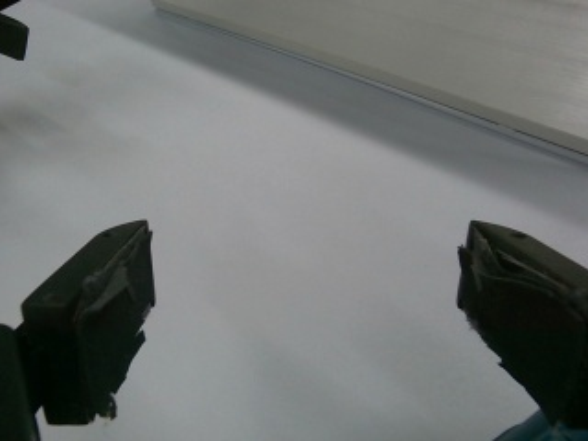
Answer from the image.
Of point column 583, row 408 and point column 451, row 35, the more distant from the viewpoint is point column 451, row 35.
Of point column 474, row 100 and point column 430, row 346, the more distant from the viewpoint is point column 474, row 100.
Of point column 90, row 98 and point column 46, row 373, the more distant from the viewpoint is point column 90, row 98.
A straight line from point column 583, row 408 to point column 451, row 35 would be 299 millimeters long.
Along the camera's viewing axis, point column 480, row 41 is 299 millimeters out.
